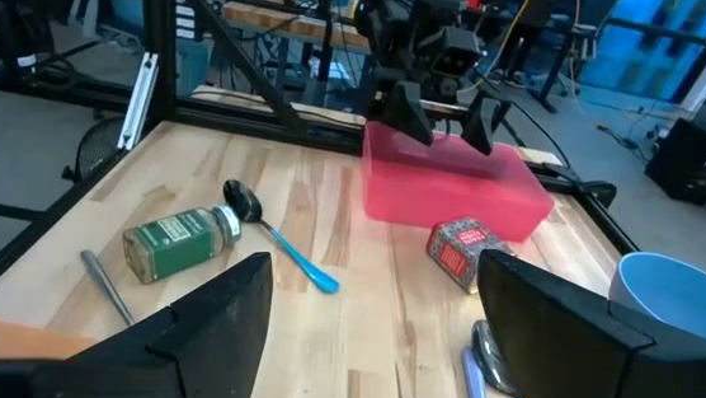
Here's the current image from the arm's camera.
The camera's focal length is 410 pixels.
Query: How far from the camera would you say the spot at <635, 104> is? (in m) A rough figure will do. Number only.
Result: 4.73
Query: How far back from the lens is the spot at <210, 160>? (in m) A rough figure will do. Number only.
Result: 0.59
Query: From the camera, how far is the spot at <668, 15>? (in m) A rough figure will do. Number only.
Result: 4.25
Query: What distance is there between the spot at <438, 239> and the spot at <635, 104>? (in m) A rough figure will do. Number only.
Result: 5.37
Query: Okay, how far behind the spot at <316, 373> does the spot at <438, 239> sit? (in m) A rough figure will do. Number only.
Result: 0.15
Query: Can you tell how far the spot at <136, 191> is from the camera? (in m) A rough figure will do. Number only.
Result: 0.50
